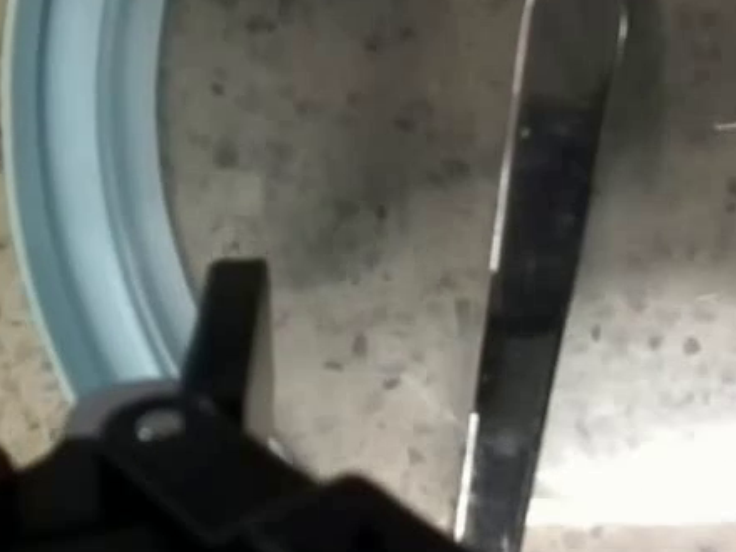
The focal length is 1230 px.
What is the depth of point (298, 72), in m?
0.174
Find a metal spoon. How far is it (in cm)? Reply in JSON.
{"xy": [544, 221], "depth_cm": 17.5}
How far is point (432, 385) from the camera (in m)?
0.180
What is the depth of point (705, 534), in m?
0.181
